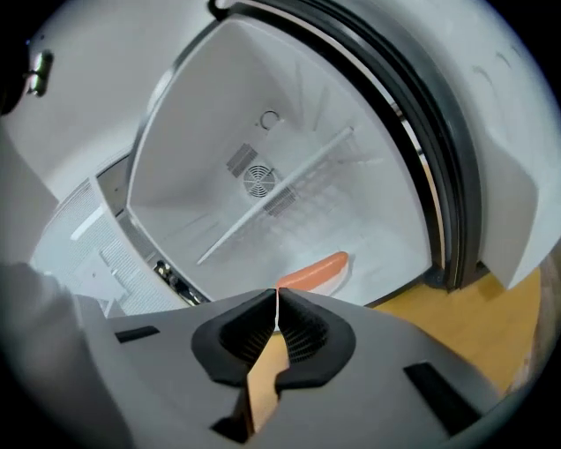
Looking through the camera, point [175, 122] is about 13.6 centimeters away.
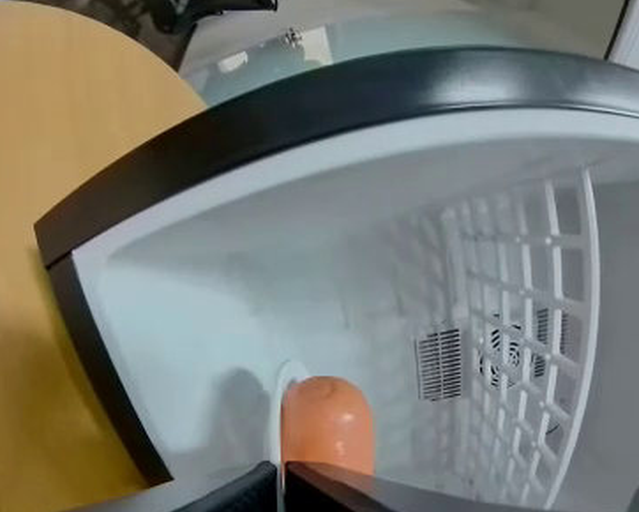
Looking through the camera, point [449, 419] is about 28.1 centimeters away.
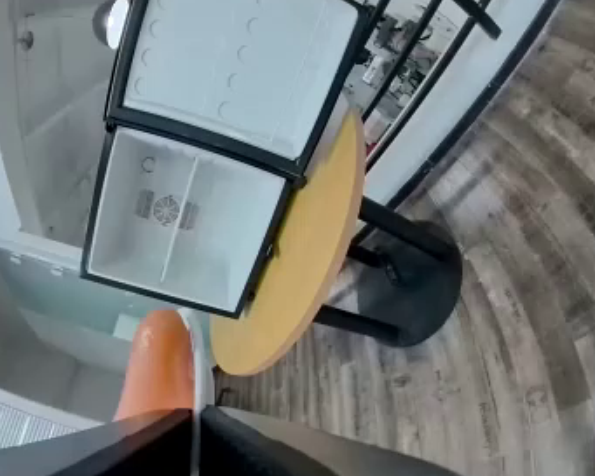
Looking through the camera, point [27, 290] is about 128.0 centimeters away.
